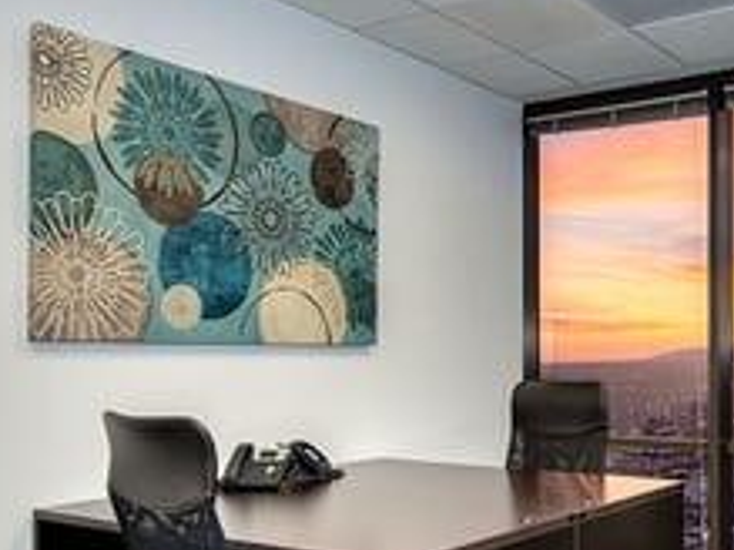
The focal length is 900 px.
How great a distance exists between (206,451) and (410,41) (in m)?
2.82

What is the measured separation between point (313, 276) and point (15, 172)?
4.14 ft

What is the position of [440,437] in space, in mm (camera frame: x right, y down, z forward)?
(414, 870, 4756)

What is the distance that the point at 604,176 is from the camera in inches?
205

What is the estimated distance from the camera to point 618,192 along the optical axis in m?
5.11

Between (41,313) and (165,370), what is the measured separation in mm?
513

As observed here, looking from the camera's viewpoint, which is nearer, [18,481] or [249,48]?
[18,481]

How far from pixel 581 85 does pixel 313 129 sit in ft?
5.78

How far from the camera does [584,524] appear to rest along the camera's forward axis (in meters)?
2.65

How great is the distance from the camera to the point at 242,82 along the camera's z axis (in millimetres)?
3973

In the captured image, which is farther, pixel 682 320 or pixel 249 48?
pixel 682 320

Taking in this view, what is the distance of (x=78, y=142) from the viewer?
342 centimetres

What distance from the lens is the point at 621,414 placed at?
16.4ft

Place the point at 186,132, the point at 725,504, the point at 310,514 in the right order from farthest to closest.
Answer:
the point at 725,504 > the point at 186,132 > the point at 310,514

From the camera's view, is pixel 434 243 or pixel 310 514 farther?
pixel 434 243

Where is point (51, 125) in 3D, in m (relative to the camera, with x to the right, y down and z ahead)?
(-0.98, -0.47, 3.37)

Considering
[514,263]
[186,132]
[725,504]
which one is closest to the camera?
[186,132]

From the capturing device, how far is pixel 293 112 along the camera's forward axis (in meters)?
4.11

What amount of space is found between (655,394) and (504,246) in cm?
125

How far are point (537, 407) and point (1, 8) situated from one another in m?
2.34

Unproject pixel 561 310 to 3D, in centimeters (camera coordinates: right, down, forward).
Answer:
(120, 21, 534)

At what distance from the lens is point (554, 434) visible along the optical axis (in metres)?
3.67

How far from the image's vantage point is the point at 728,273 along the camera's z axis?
455 centimetres
